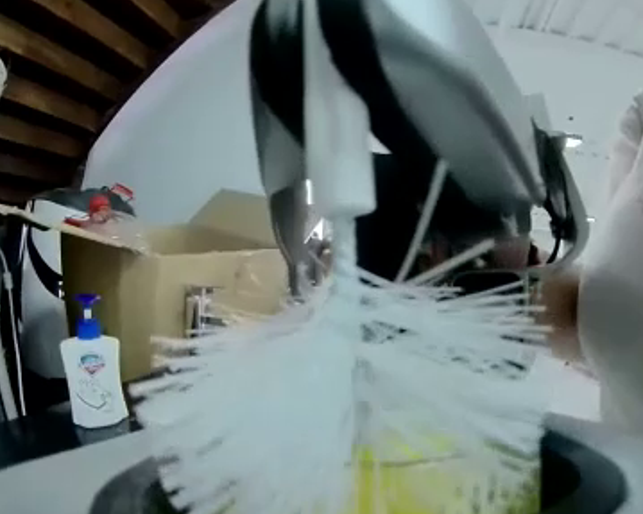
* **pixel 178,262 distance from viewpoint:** 0.545 m
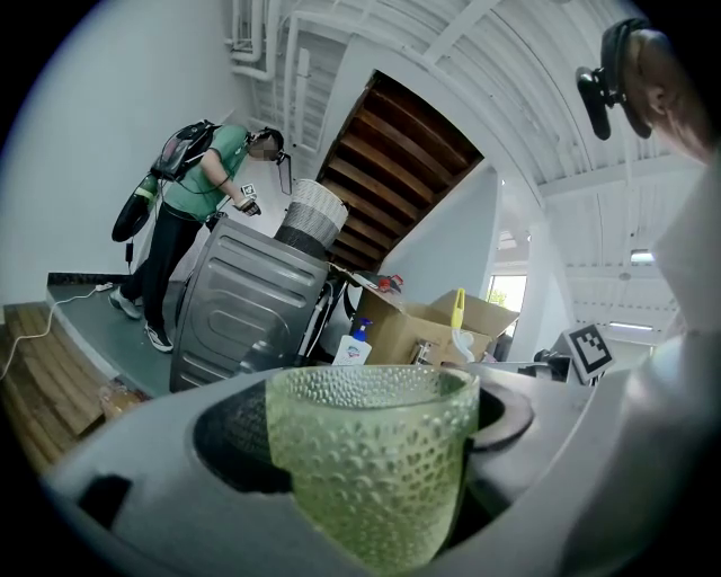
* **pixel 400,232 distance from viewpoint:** 2.183 m
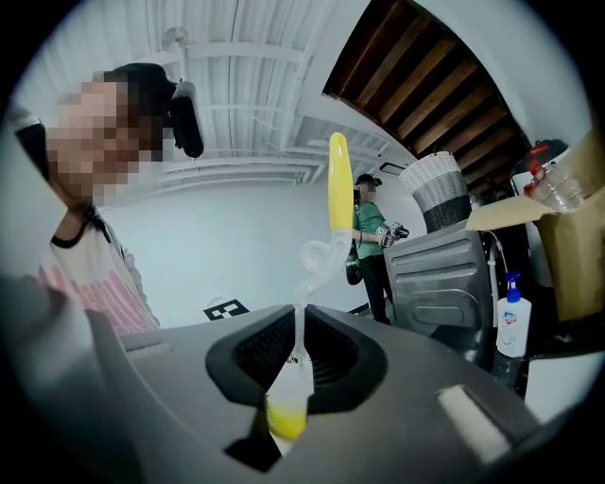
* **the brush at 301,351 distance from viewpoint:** 0.099 m
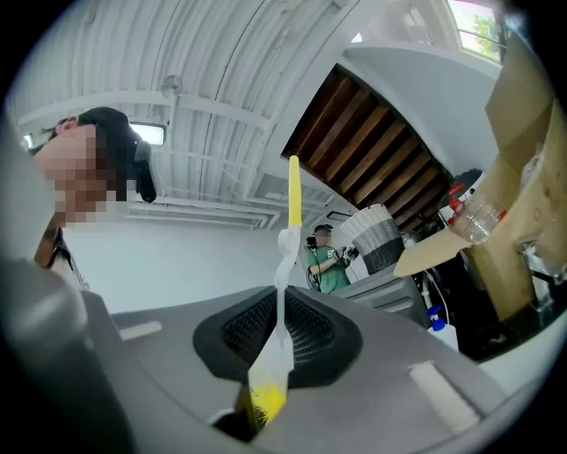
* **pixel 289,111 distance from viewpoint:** 1.158 m
